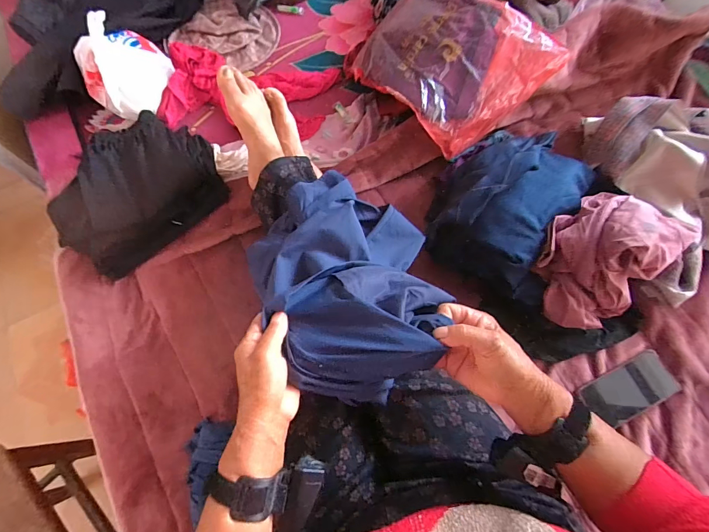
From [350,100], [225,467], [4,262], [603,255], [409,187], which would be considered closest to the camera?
[225,467]

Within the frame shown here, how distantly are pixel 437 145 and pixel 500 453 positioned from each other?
0.558 meters

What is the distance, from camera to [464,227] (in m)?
0.641

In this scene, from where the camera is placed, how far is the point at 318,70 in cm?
91.7

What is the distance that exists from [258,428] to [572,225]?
1.866 feet

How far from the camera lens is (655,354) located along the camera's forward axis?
64.1 centimetres

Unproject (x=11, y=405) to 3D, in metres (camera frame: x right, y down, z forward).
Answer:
(-1.150, 0.467, 1.222)

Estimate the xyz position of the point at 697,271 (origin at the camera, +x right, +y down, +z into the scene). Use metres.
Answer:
(0.619, 0.010, 0.658)

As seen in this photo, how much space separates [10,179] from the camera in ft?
5.018

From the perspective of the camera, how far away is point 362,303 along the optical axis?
39.2 centimetres

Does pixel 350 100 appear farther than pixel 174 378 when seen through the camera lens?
Yes

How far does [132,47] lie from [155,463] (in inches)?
33.71

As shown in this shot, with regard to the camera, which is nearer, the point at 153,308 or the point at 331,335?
the point at 331,335

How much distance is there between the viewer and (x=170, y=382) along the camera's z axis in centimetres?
65.0

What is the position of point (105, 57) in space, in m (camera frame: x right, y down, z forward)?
(-0.534, -0.446, 0.782)

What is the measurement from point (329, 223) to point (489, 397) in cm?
31.7

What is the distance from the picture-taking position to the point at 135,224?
2.299ft

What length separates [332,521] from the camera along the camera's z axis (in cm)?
44.0

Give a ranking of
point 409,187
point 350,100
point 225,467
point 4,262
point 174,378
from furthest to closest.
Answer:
1. point 4,262
2. point 350,100
3. point 409,187
4. point 174,378
5. point 225,467

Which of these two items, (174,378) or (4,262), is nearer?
(174,378)

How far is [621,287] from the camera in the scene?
0.565m

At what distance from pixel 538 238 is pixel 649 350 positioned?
0.969 ft

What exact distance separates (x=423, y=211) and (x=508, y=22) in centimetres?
39.4
